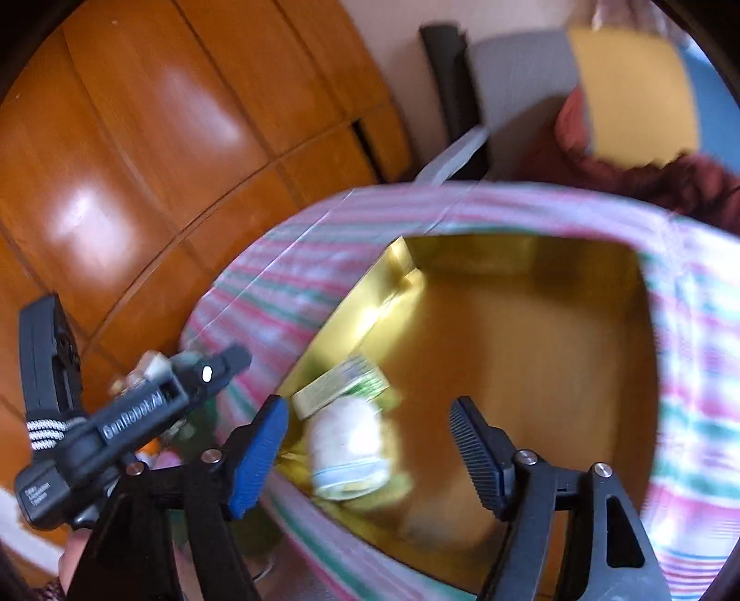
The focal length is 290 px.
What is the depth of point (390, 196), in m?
0.549
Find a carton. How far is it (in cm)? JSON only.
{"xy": [342, 386], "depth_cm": 22.4}
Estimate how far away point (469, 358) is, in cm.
22.9
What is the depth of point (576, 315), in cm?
20.1
